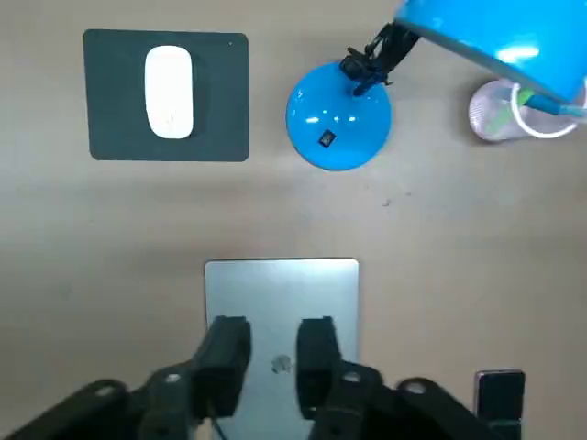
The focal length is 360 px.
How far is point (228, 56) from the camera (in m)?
0.453
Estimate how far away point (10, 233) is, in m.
0.473
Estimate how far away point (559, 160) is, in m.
0.492
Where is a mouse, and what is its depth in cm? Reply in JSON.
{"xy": [168, 63], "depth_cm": 42.8}
